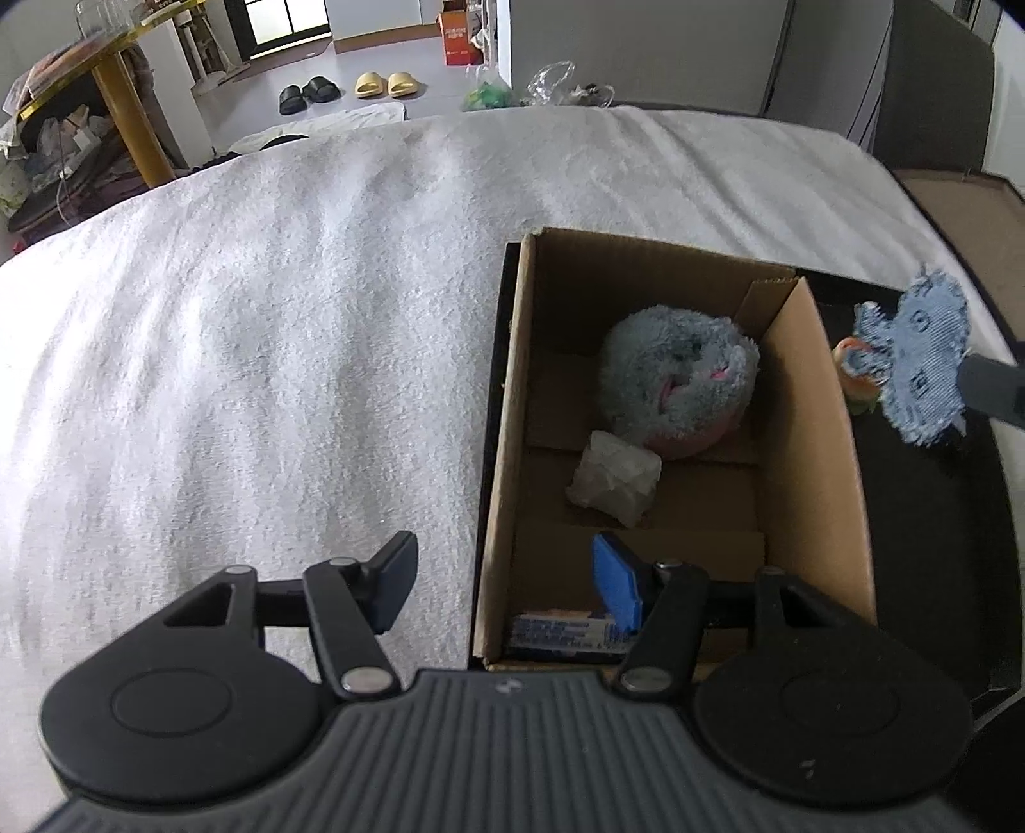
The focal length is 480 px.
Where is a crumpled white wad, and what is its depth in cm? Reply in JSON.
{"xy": [615, 478], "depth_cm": 20.2}
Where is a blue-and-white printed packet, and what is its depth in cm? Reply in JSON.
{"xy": [564, 632], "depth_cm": 15.6}
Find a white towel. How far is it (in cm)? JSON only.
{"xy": [257, 321], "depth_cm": 31.5}
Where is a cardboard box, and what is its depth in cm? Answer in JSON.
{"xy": [827, 462], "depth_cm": 16.7}
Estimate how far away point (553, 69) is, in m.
1.001
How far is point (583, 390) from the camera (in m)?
0.256
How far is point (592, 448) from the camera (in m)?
0.206
